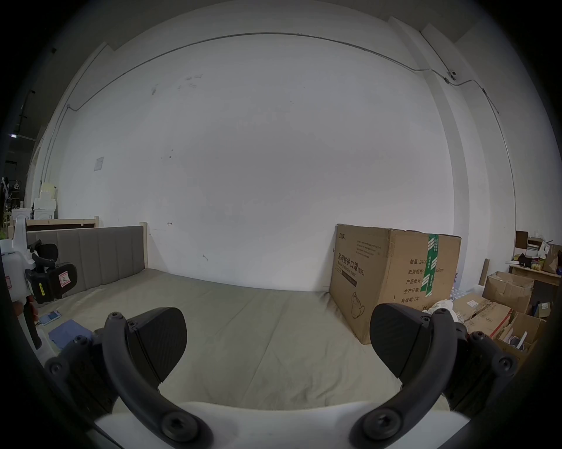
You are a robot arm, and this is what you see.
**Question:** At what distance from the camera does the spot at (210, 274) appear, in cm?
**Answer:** Looks like 114 cm.

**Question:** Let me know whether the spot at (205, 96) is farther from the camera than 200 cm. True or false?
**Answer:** False.

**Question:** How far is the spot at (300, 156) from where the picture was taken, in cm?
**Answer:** About 112 cm.

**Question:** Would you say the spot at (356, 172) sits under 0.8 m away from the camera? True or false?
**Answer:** False.

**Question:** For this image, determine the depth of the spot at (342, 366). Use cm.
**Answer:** That's 42 cm.

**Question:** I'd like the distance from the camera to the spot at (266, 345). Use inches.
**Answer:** Roughly 21 in from the viewpoint.

